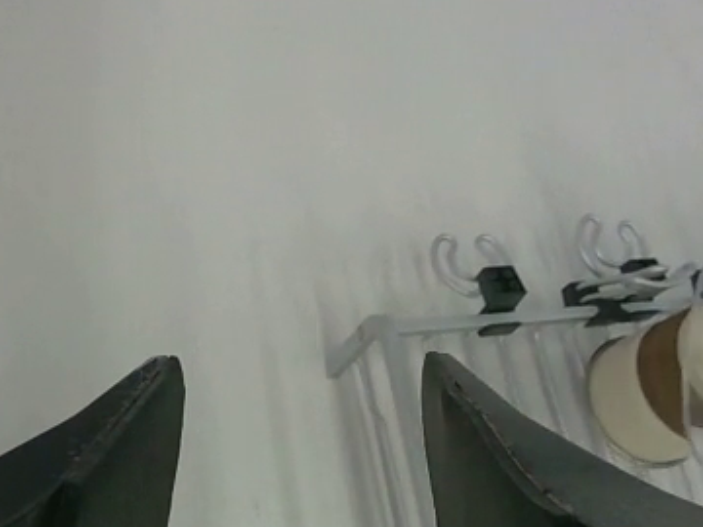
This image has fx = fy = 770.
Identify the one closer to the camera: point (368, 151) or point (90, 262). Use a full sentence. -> For point (368, 151) versus point (90, 262), closer to the camera is point (90, 262).
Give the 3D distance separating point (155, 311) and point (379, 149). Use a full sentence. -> The 3D distance between point (155, 311) and point (379, 149) comes to 8 in.
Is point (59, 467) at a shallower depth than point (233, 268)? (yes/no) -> yes
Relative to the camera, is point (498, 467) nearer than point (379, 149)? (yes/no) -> yes
